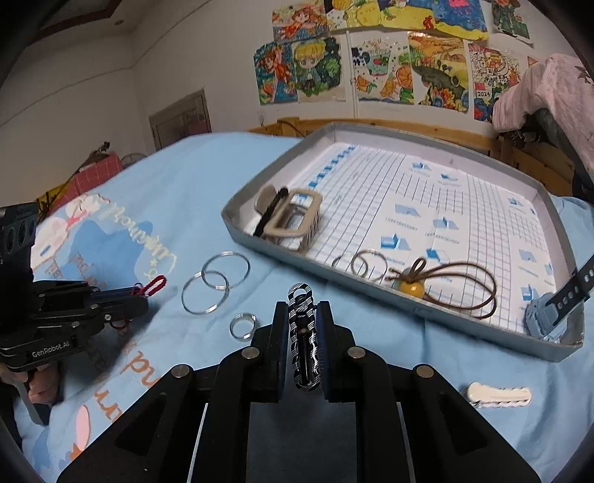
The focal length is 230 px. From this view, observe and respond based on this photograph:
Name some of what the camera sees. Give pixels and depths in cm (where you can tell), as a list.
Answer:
- black-and-white striped hair clip [303,334]: 10.6 cm
- yellow bead [414,286]: 13.3 cm
- blue watch [550,320]

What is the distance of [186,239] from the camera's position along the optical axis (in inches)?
9.25

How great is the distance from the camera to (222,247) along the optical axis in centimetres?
22.2

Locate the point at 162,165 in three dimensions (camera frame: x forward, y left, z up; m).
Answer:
(0.346, 0.251, 0.160)

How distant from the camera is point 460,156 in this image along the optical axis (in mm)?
240

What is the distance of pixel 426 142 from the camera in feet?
0.861

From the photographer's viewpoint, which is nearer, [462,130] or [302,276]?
[302,276]

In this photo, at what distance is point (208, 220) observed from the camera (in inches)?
9.85

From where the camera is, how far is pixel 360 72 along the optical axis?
30.34 inches

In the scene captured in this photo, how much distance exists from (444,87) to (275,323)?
1.092m

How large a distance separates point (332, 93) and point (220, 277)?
107.3 cm

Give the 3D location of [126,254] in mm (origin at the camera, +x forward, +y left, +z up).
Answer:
(214, 204, -3)

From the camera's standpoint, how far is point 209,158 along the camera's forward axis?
319mm

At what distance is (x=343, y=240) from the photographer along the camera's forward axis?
7.85 inches

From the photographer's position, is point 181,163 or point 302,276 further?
point 181,163

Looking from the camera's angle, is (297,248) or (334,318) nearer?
(334,318)

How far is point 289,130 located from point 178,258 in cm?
101.1

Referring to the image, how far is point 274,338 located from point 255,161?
27.8 centimetres
